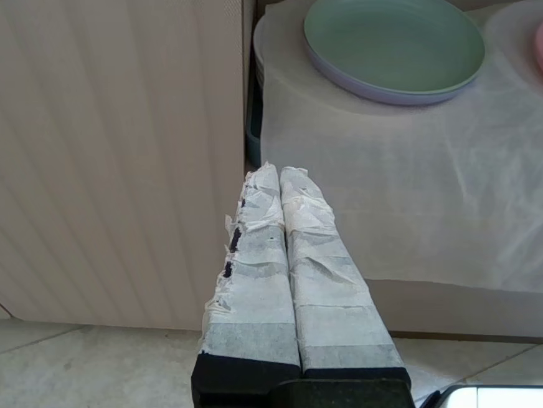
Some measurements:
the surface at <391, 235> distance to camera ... 459 mm
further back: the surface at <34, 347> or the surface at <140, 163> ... the surface at <34, 347>
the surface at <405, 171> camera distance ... 405 mm
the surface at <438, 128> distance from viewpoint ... 402 mm
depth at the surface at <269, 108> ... 401 mm
